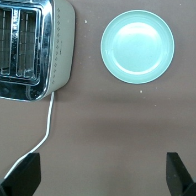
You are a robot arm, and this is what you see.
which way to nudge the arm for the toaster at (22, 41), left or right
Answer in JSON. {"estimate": "left"}
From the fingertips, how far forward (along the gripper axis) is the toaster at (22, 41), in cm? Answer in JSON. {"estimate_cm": 30.2}
